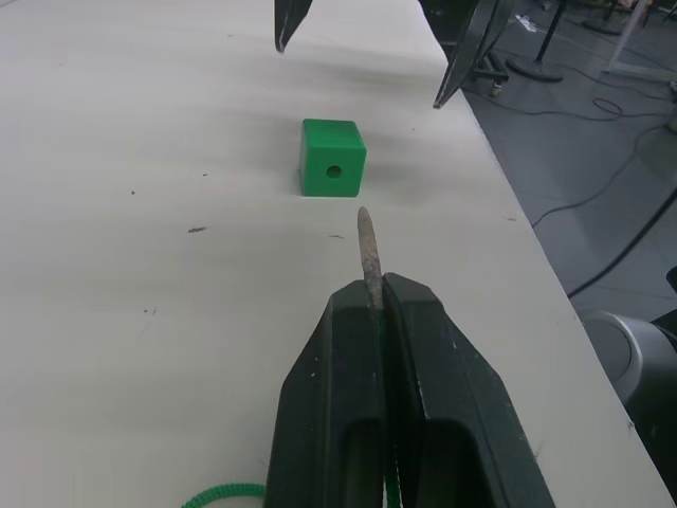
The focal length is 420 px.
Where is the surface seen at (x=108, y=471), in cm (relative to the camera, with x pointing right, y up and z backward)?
(-6.1, -5.8, -11.0)

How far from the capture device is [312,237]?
0.624 feet

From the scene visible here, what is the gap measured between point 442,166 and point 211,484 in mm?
205

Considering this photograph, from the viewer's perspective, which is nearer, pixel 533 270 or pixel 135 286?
pixel 135 286

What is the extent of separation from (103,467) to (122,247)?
87 mm

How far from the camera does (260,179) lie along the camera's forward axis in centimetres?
21.8

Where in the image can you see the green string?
(222, 493)

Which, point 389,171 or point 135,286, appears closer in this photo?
point 135,286

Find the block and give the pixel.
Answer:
(333,159)

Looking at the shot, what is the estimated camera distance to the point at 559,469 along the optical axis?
0.128 meters

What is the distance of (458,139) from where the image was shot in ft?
0.923

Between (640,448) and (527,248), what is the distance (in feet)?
0.318

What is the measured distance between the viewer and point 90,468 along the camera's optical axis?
0.110m

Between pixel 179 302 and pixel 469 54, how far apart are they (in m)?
0.149

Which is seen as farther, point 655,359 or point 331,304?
point 655,359

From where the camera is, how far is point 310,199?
210 millimetres

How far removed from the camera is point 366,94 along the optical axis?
0.313m

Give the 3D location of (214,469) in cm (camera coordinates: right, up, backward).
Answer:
(-3.4, -6.0, -11.4)

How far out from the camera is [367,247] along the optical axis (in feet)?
0.361
